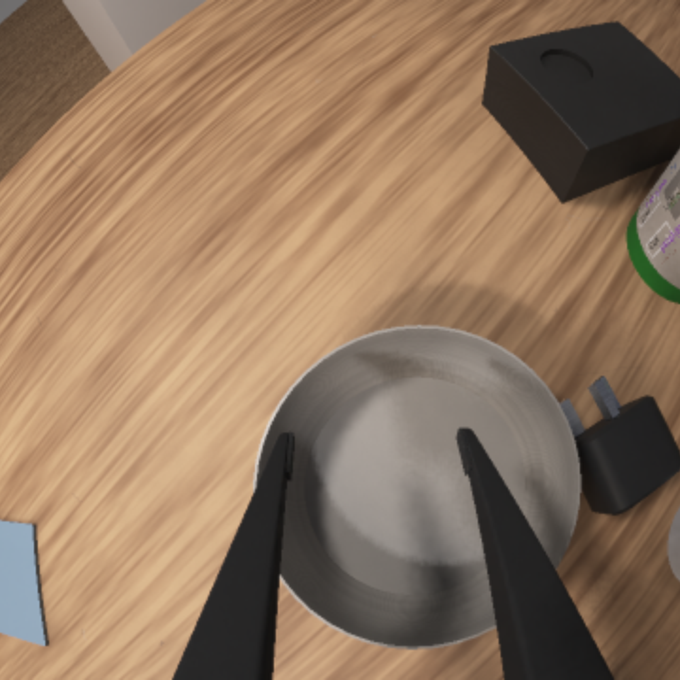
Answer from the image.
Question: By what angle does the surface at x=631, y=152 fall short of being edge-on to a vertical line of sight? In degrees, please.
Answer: 0°

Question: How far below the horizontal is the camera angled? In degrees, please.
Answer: 71°

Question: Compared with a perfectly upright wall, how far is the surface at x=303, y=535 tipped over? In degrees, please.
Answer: 24°

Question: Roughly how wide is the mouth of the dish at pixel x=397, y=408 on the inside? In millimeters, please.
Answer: 118 mm

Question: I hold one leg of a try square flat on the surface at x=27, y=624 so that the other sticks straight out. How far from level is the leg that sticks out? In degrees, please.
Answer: 90°

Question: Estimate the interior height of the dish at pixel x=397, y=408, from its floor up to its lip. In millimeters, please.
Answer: 39 mm

